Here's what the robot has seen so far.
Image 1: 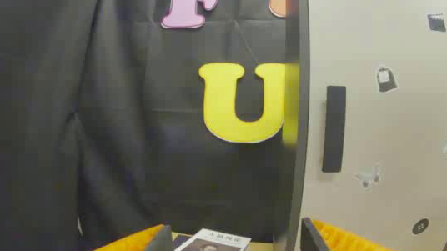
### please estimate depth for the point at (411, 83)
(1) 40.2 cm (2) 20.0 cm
1

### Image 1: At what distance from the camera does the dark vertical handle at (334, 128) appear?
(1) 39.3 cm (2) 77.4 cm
1

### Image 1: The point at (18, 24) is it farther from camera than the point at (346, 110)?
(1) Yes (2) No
1

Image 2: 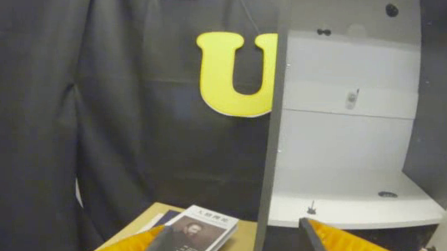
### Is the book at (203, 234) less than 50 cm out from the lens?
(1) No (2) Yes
1

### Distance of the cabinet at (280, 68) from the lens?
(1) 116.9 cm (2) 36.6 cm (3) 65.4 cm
2

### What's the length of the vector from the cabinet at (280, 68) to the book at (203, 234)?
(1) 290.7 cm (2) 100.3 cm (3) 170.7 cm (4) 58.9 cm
4

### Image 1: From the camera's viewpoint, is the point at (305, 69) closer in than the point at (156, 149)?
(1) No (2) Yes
2

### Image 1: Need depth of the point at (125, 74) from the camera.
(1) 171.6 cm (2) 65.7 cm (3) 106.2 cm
3

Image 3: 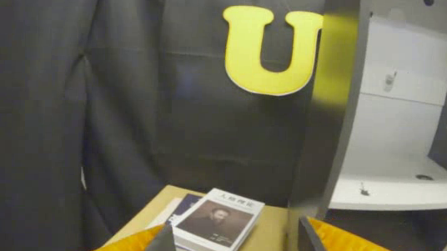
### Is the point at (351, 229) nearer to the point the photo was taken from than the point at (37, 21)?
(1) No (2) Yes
2

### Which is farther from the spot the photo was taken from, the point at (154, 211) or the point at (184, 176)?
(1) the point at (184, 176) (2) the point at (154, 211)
1

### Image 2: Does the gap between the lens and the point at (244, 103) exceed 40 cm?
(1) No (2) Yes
2

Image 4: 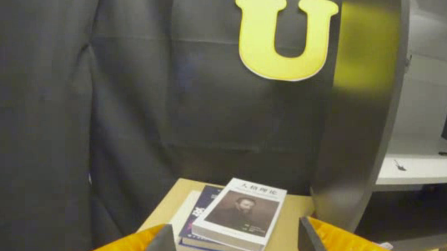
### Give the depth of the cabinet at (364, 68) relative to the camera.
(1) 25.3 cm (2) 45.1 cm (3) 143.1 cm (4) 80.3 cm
2

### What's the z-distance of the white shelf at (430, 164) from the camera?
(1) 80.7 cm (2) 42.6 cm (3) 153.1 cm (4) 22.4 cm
2

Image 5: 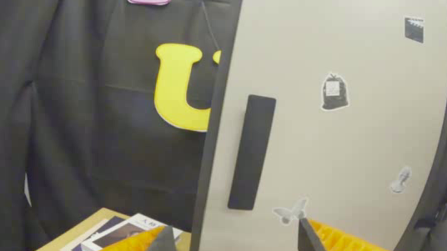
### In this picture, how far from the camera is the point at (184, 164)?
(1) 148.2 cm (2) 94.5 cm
2

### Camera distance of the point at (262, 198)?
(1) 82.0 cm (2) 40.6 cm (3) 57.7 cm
2

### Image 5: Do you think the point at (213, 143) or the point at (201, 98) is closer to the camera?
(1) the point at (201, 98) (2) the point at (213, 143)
2

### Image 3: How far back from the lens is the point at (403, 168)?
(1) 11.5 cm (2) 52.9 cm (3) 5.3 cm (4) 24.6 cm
2

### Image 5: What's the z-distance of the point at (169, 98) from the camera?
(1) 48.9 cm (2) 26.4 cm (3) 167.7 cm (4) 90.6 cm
4

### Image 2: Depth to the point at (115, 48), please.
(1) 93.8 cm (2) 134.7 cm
1

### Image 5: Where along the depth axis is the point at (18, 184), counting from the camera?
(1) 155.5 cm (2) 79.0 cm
2

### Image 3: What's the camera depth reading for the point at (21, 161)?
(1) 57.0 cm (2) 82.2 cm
2

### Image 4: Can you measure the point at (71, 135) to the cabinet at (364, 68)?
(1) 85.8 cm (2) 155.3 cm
1

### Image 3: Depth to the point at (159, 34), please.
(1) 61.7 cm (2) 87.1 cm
2

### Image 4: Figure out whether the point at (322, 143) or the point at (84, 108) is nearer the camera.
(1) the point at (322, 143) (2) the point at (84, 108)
1

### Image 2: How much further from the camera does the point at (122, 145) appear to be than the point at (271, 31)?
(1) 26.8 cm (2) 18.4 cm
2

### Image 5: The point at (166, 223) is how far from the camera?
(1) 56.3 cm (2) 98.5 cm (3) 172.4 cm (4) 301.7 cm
2

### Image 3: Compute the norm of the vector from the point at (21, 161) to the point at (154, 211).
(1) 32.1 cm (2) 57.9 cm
2

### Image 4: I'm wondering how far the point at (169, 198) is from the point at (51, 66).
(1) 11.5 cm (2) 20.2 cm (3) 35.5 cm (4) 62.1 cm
4

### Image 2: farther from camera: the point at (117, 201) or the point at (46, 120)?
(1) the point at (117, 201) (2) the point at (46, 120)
1

